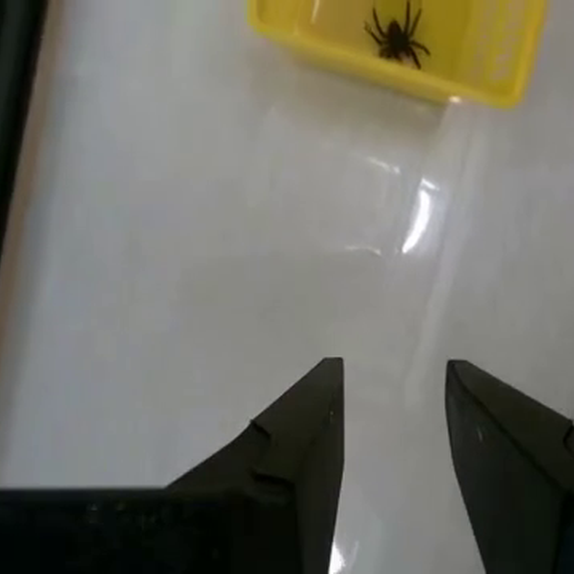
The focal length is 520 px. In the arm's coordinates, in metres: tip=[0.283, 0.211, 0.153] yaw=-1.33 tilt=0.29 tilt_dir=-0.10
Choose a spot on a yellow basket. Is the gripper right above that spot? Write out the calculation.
Yellow basket: at (479, 32)
Going straight down, the gripper lands at: (341, 307)
Error right in the image ~ 0.067 m
Error up in the image ~ 0.134 m
Image right, in the arm's axes = (cos(yaw), sin(yaw)) = (cos(-1.33), sin(-1.33)) = (0.238, -0.971)
Image up, in the arm's axes = (-sin(yaw), cos(yaw)) = (0.971, 0.238)
Move = error right * image right + error up * image up = 0.067 * (0.238, -0.971) + 0.134 * (0.971, 0.238) = (0.146, -0.033) m
Goal = tip + move = (0.283, 0.211) + (0.146, -0.033) = (0.429, 0.178) m
Length of the move = sqrt(0.146**2 + (-0.033)**2) = 0.150 m
Lined up (within 0.02 m)? 0.150 >= 0.02, so no
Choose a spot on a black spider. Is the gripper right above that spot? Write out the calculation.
Black spider: at (397, 42)
Going straight down, the gripper lands at: (341, 307)
Error right in the image ~ 0.028 m
Error up in the image ~ 0.129 m
Image right, in the arm's axes = (cos(yaw), sin(yaw)) = (cos(-1.33), sin(-1.33)) = (0.238, -0.971)
Image up, in the arm's axes = (-sin(yaw), cos(yaw)) = (0.971, 0.238)
Move = error right * image right + error up * image up = 0.028 * (0.238, -0.971) + 0.129 * (0.971, 0.238) = (0.132, 0.004) m
Goal = tip + move = (0.283, 0.211) + (0.132, 0.004) = (0.415, 0.215) m
Length of the move = sqrt(0.132**2 + 0.004**2) = 0.132 m
Lined up (within 0.02 m)? 0.132 >= 0.02, so no
